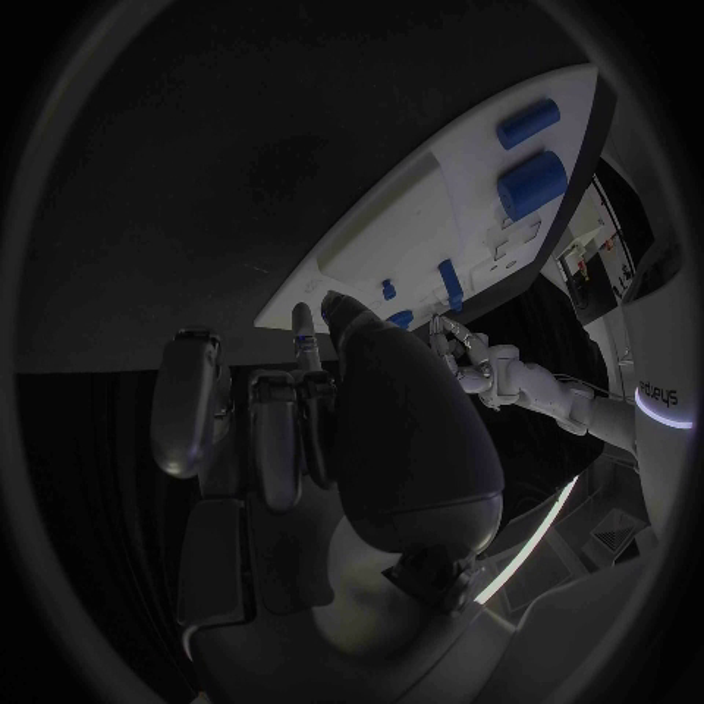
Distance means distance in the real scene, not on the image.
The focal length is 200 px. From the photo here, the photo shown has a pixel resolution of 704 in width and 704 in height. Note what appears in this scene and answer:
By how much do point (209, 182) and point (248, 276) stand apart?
79 millimetres

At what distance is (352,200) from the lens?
12.2 cm

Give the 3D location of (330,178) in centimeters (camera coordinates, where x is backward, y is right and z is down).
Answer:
(-10.3, -1.0, -8.5)

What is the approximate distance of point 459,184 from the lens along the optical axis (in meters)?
0.12

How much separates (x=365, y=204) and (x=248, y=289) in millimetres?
119

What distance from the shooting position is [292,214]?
0.12 m

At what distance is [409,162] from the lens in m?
0.10

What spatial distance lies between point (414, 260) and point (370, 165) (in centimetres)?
9.2

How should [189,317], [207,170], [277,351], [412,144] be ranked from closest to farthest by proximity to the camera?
[207,170]
[412,144]
[189,317]
[277,351]

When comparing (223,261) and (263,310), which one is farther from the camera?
(263,310)

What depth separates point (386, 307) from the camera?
288 millimetres

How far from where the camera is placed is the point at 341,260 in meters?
0.14

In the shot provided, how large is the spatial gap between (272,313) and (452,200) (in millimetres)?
195

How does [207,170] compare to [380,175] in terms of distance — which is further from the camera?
[380,175]

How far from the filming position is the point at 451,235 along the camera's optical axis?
6.05 inches

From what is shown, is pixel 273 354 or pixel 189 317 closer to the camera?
pixel 189 317

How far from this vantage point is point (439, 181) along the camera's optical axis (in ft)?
0.32

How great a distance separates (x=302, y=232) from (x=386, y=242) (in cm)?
6.3

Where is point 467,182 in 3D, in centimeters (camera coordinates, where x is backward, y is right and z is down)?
(-11.6, 9.4, -10.6)

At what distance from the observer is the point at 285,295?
0.599 ft

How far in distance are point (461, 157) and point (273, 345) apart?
293mm

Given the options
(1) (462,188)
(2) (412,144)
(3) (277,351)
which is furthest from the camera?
(3) (277,351)

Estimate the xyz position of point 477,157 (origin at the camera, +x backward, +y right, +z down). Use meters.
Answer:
(-0.095, 0.092, -0.110)
